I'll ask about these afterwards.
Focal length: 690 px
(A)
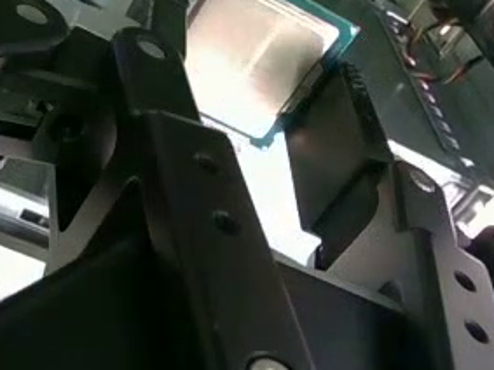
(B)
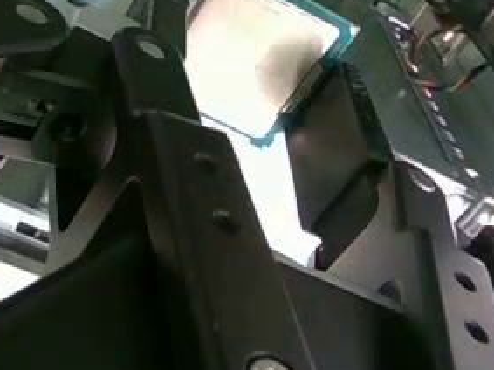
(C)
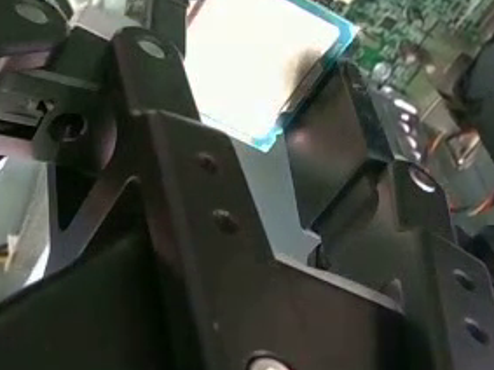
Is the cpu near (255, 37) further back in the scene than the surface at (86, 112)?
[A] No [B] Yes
B
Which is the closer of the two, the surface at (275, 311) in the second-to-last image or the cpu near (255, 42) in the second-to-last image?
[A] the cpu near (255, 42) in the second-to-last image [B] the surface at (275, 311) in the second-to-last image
B
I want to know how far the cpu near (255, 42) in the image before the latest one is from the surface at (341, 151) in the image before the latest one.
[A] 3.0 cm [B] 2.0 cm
A
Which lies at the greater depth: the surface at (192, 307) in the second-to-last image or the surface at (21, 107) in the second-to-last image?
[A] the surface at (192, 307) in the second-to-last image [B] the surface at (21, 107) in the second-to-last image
B
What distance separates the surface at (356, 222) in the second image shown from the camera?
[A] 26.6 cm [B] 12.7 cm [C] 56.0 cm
B
